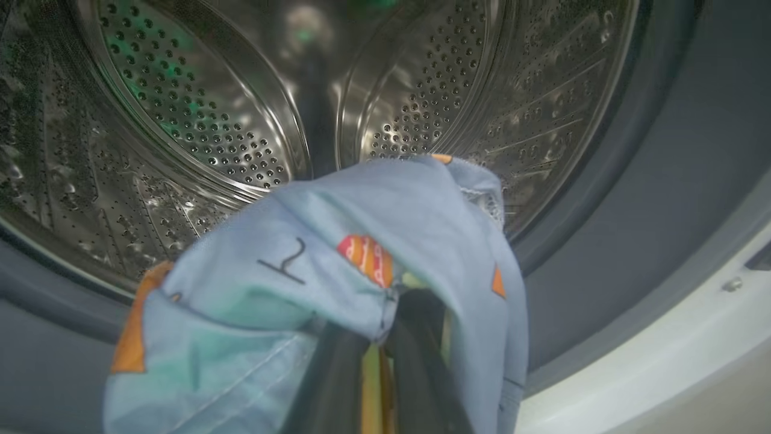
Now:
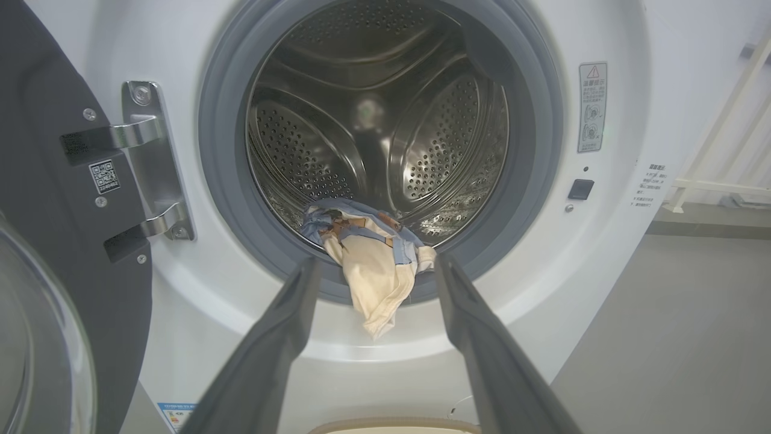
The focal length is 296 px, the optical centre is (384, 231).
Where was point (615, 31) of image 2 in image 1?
out of view
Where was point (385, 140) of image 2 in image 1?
[335, 83]
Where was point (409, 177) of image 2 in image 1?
[370, 147]
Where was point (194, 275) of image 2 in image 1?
out of view
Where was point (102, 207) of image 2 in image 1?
out of view
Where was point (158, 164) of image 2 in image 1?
out of view
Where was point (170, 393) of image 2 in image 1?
out of view
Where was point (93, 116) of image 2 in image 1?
out of view
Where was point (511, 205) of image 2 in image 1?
[616, 258]
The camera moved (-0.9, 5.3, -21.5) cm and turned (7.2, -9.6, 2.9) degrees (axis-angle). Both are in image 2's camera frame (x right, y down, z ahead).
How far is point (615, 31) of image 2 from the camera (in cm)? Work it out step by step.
In image 1: out of view, so can't triangulate
Depth ≈ 23.4 cm
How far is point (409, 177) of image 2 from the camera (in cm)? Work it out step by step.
In image 1: (370, 147)
Lens distortion: small
Without the rotation = (370, 147) rotated by (-7.2, 9.6, -2.9) degrees = (416, 185)
Shift in y = 185 − 177 = 8 px, too small to triangulate
Depth ≈ 66.9 cm
